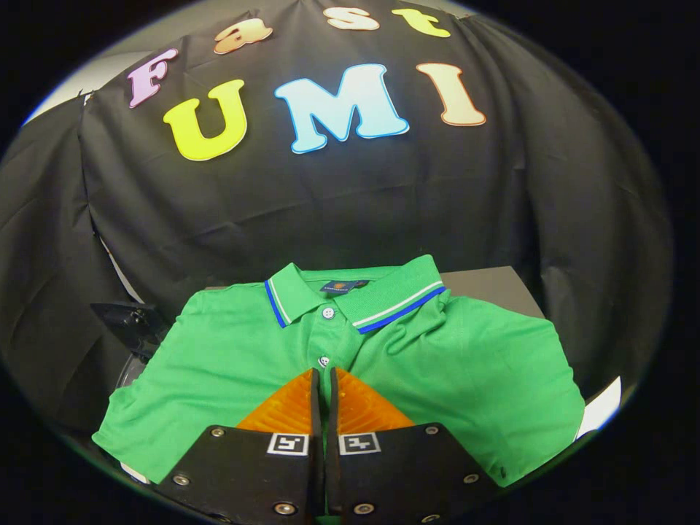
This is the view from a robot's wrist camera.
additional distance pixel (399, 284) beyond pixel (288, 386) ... 3.1 inches.
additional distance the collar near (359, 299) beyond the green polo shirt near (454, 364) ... 2.4 inches.
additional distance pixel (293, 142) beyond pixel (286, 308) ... 16.2 inches.
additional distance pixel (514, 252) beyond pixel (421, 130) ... 6.7 inches.
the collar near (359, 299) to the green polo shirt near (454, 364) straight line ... 3.8 inches.
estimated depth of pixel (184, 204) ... 26.4 inches.
